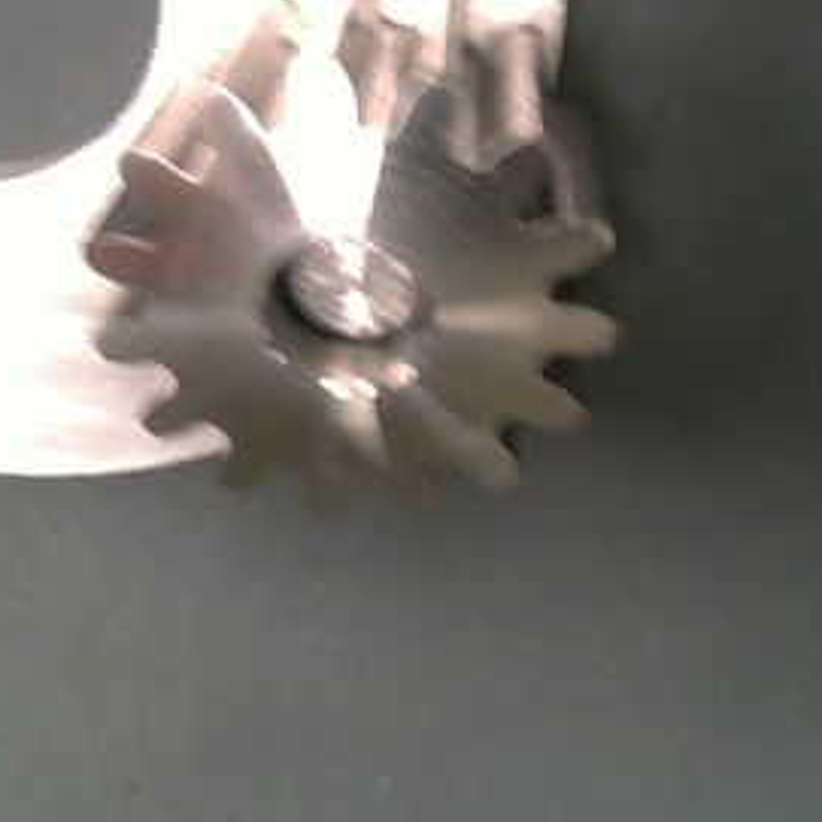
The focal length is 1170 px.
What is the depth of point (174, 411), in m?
0.118
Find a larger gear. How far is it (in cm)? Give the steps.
Pixel: (347, 232)
Edge pixels: (99, 268), (603, 216)
Span in the image = √((603 − 99)² + (268 − 216)²) = 507 px
Physical span ≈ 4.7 cm
Distance from the camera = focal length × physical span / span in the image = 1170 × 4.7 / 507 = 10.8 cm
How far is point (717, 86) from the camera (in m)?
0.136
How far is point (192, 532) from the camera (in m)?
0.172
